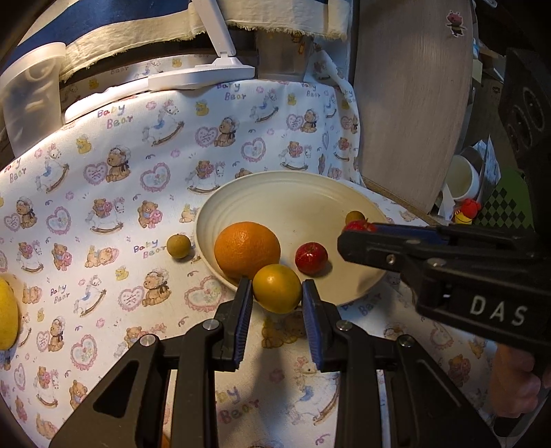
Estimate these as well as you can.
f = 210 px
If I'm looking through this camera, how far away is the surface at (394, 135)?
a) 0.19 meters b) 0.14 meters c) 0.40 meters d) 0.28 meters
d) 0.28 meters
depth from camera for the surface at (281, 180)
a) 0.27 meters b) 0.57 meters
a) 0.27 meters
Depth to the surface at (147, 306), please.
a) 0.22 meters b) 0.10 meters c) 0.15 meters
c) 0.15 meters
